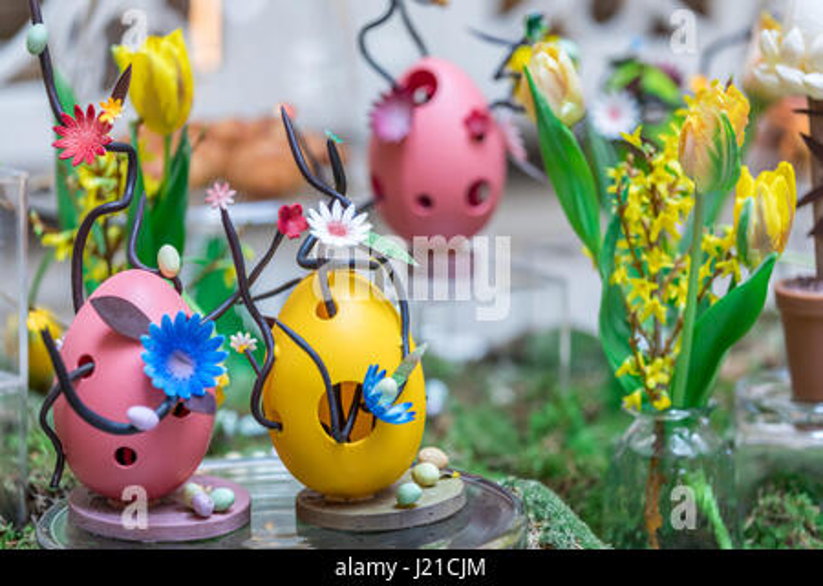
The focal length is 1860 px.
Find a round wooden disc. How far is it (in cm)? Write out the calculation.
Pixel: (160, 515)
Edges: (70, 517), (249, 513)
Span in pixels = √((249 - 70)² + (517 - 513)²) = 179 px
Physical span ≈ 11.4 cm
Depth = focal length × physical span / span in pixels = 1860 × 11.4 / 179 = 118.5 cm
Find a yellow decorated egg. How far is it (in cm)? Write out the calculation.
Pixel: (346, 372)
Edges: (331, 273), (350, 497)
Span in pixels = √((350 - 331)² + (497 - 273)²) = 225 px
Physical span ≈ 14.4 cm
Depth = focal length × physical span / span in pixels = 1860 × 14.4 / 225 = 119.0 cm
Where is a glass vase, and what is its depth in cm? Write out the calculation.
Pixel: (672, 486)
Edges: (670, 548), (672, 411)
Span in pixels = √((672 - 670)² + (548 - 411)²) = 137 px
Physical span ≈ 10.1 cm
Depth = focal length × physical span / span in pixels = 1860 × 10.1 / 137 = 137.1 cm
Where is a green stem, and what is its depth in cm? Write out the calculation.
Pixel: (690, 306)
Edges: (679, 407), (701, 195)
Span in pixels = √((701 - 679)² + (407 - 195)²) = 213 px
Physical span ≈ 15.3 cm
Depth = focal length × physical span / span in pixels = 1860 × 15.3 / 213 = 133.6 cm
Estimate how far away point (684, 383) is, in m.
1.354
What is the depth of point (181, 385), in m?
1.149
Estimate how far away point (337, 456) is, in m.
1.186
